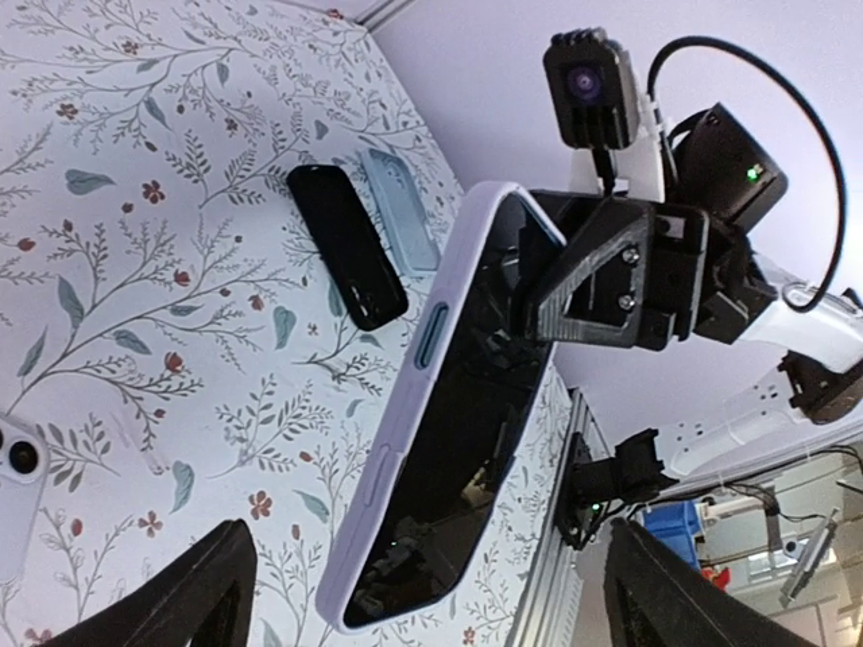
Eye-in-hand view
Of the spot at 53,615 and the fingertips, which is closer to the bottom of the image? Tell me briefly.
The spot at 53,615 is closer to the bottom edge than the fingertips.
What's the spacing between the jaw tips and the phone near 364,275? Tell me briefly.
approx 0.312 meters
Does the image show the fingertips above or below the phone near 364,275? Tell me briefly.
The fingertips appear below the phone near 364,275 in the image.
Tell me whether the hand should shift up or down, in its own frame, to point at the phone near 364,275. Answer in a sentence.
It's down.
